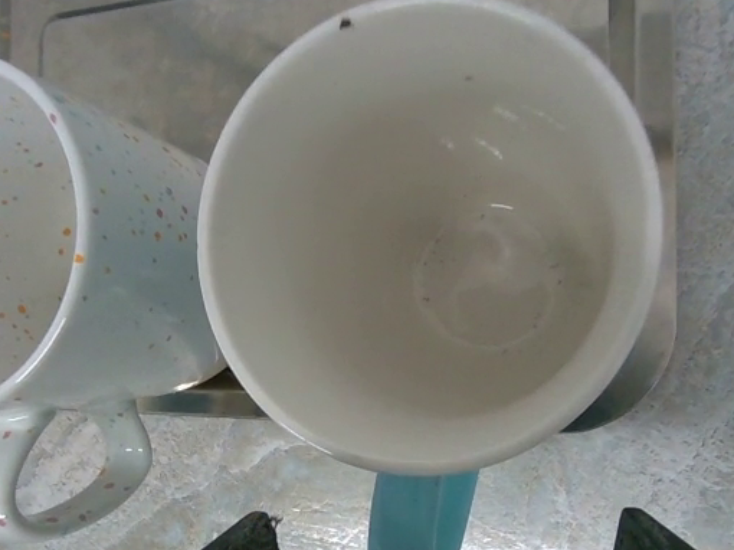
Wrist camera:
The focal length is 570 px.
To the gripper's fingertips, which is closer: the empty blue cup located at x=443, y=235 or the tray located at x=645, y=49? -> the empty blue cup
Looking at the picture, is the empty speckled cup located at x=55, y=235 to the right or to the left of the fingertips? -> left
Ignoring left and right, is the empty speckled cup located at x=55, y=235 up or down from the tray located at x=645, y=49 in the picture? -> down
